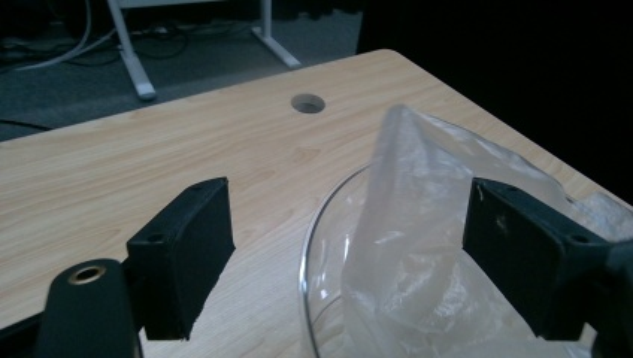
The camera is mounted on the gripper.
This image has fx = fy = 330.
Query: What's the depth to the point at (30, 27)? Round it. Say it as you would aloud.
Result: One hundred fifty-three centimetres
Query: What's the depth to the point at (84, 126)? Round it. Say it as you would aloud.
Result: Thirty-nine centimetres
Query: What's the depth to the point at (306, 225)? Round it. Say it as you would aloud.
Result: Thirty-three centimetres
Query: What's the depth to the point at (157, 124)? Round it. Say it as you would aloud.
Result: Forty centimetres
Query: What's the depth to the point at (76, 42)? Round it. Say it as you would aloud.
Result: One hundred sixty-three centimetres
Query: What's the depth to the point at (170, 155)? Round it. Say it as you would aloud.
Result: Thirty-seven centimetres
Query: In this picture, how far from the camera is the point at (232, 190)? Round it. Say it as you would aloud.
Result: Thirty-five centimetres
